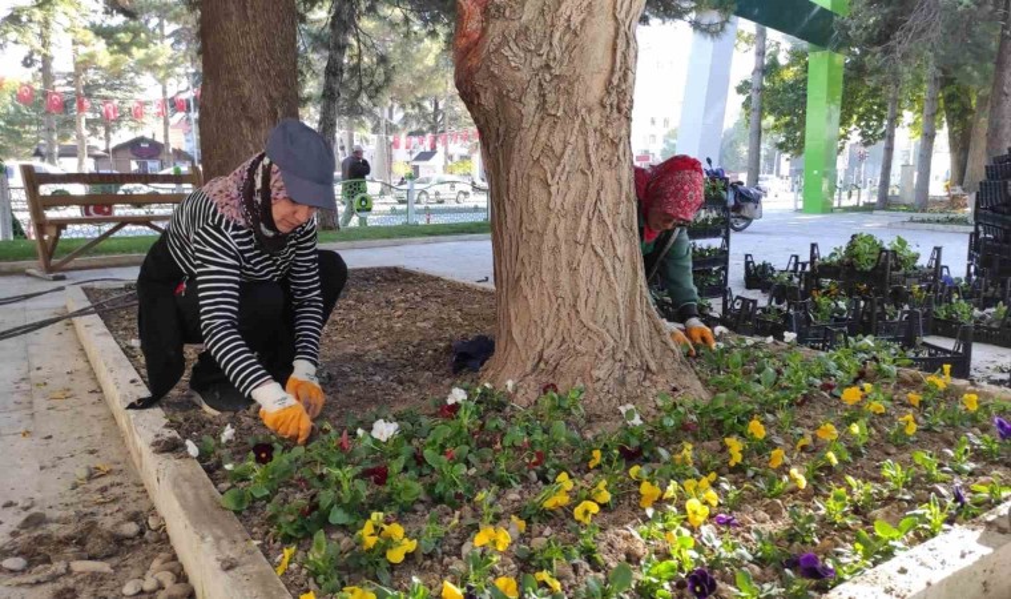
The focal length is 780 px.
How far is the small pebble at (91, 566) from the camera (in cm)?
215.6
